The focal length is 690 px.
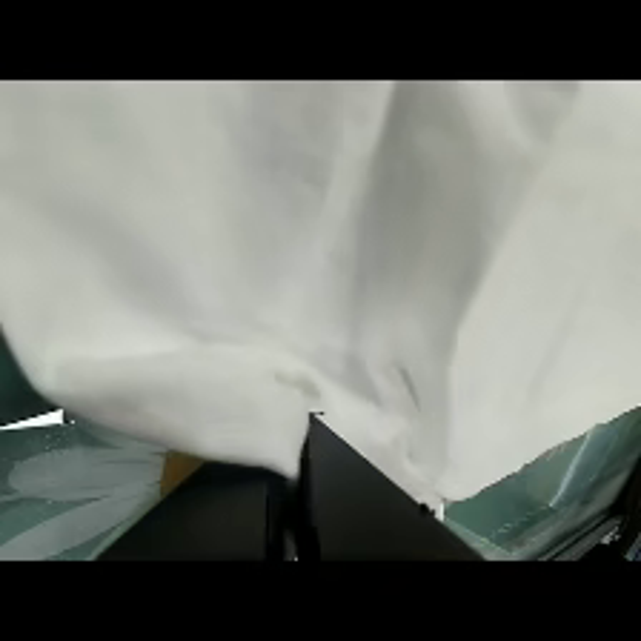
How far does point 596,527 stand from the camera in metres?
0.67
